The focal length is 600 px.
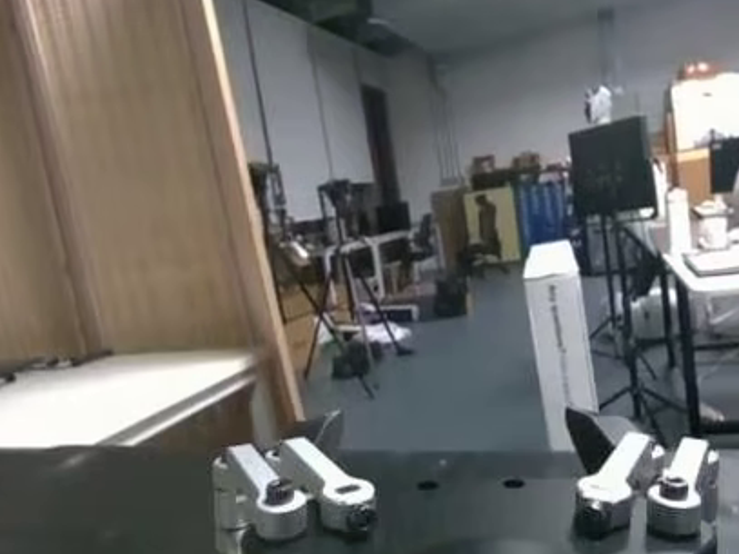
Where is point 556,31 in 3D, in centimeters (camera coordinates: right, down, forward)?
(217.6, -284.0, 675.8)

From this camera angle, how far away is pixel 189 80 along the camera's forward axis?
1711 millimetres

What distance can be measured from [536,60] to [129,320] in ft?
20.485

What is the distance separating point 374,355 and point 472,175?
3282 millimetres

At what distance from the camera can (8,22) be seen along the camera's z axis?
220.2cm

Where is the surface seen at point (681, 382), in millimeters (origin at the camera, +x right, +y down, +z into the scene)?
(1547, 521, 2807)

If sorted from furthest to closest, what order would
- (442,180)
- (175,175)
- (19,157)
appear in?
1. (442,180)
2. (19,157)
3. (175,175)

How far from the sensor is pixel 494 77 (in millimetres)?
7023

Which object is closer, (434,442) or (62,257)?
(62,257)

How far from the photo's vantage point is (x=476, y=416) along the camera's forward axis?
2.895m

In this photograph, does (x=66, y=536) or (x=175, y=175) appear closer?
(x=66, y=536)

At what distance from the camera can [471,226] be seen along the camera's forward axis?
22.250 feet

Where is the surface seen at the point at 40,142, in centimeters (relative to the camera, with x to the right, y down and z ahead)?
(-112.9, -46.4, 218.2)

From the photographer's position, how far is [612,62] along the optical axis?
262.89 inches

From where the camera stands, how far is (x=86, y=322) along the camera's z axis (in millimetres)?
2131

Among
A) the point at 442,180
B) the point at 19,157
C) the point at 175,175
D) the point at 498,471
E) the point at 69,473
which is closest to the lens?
the point at 498,471

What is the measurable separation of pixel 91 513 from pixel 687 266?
4.706 feet

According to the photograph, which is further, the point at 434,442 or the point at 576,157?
the point at 434,442

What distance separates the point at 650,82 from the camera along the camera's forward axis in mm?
6613

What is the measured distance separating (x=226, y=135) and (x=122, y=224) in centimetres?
66.7

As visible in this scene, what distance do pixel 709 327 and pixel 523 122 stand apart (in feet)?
13.847

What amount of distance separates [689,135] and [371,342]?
4.679m

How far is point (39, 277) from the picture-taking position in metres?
2.247
